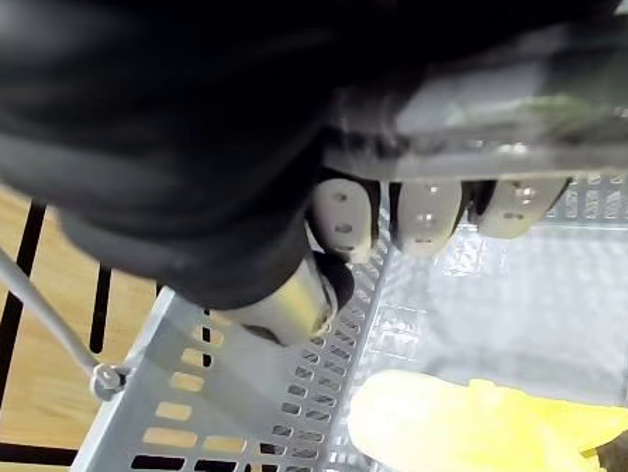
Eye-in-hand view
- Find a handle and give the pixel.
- 604,78
